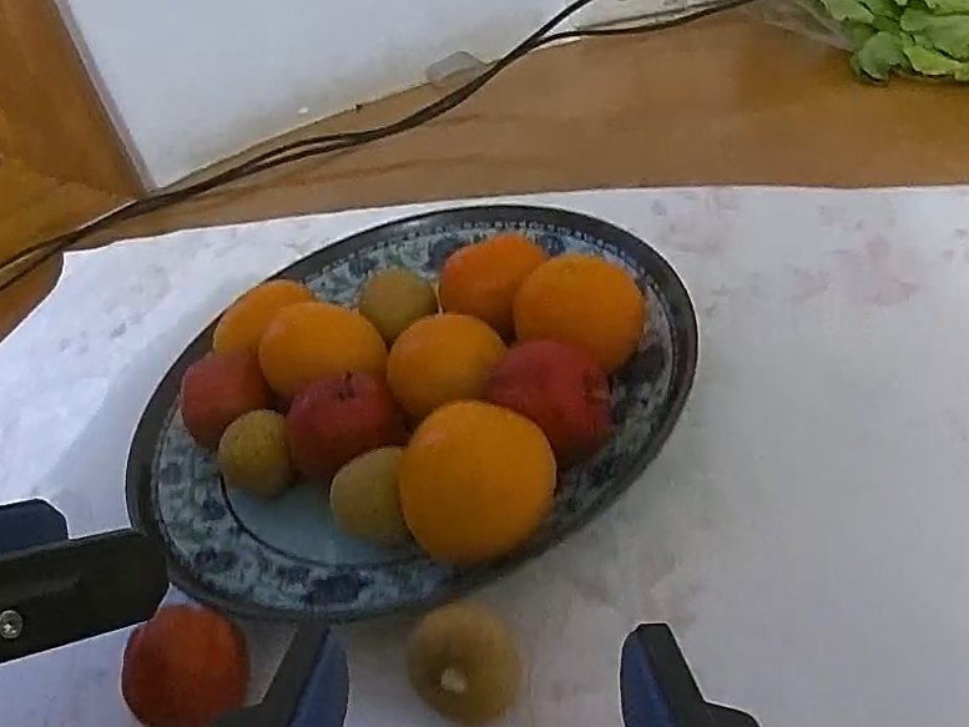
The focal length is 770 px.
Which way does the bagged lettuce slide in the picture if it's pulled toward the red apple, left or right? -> Left.
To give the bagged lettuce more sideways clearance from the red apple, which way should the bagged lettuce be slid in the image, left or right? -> Right.
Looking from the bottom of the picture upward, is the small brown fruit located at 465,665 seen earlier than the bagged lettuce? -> Yes.
